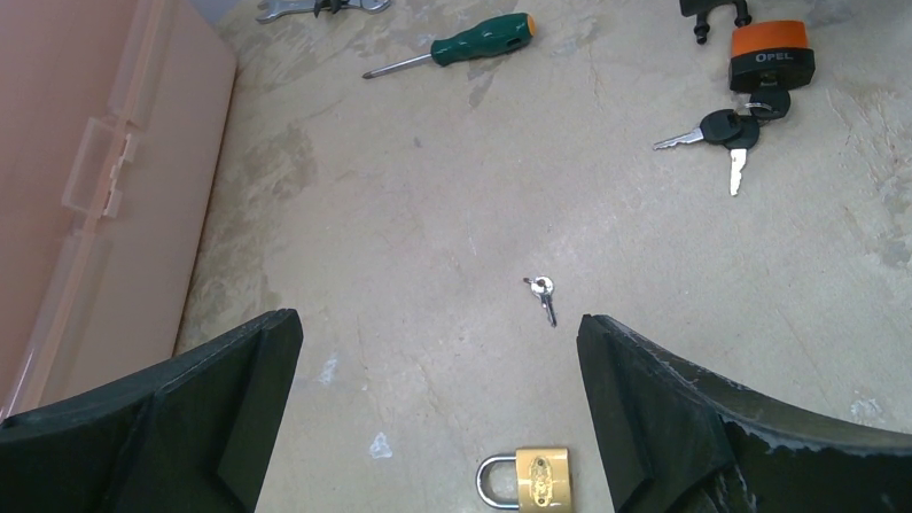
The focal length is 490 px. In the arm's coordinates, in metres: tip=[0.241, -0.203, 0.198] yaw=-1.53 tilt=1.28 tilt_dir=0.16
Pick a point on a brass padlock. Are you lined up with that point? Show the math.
Brass padlock: at (543, 472)
Where the gripper would land if lowered vertically: (556, 391)
Error right in the image ≈ -0.009 m
Error up in the image ≈ -0.046 m
Image right, in the arm's axes = (cos(yaw), sin(yaw)) = (cos(-1.53), sin(-1.53)) = (0.041, -0.999)
Image up, in the arm's axes = (-sin(yaw), cos(yaw)) = (0.999, 0.041)
Move = error right · image right + error up · image up = -0.009 · (0.041, -0.999) + (-0.046) · (0.999, 0.041) = (-0.046, 0.007) m
Goal = tip + move = (0.241, -0.203) + (-0.046, 0.007) = (0.195, -0.196) m
Length of the move = √((-0.046)² + 0.007²) = 0.047 m
Lined up (within 0.02 m)? 0.047 ≥ 0.02, so no
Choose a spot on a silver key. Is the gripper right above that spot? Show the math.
Silver key: at (543, 286)
Where the gripper would land if lowered vertically: (556, 391)
Error right in the image ≈ -0.003 m
Error up in the image ≈ 0.068 m
Image right, in the arm's axes = (cos(yaw), sin(yaw)) = (cos(-1.53), sin(-1.53)) = (0.041, -0.999)
Image up, in the arm's axes = (-sin(yaw), cos(yaw)) = (0.999, 0.041)
Move = error right · image right + error up · image up = -0.003 · (0.041, -0.999) + 0.068 · (0.999, 0.041) = (0.068, 0.006) m
Goal = tip + move = (0.241, -0.203) + (0.068, 0.006) = (0.309, -0.197) m
Length of the move = √(0.068² + 0.006²) = 0.068 m
Lined up (within 0.02 m)? 0.068 ≥ 0.02, so no
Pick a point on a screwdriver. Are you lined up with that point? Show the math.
Screwdriver: at (498, 36)
Where the gripper would land if lowered vertically: (556, 391)
Error right in the image ≈ -0.019 m
Error up in the image ≈ 0.267 m
Image right, in the arm's axes = (cos(yaw), sin(yaw)) = (cos(-1.53), sin(-1.53)) = (0.041, -0.999)
Image up, in the arm's axes = (-sin(yaw), cos(yaw)) = (0.999, 0.041)
Move = error right · image right + error up · image up = -0.019 · (0.041, -0.999) + 0.267 · (0.999, 0.041) = (0.266, 0.030) m
Goal = tip + move = (0.241, -0.203) + (0.266, 0.030) = (0.507, -0.173) m
Length of the move = √(0.266² + 0.030²) = 0.268 m
Lined up (within 0.02 m)? 0.268 ≥ 0.02, so no
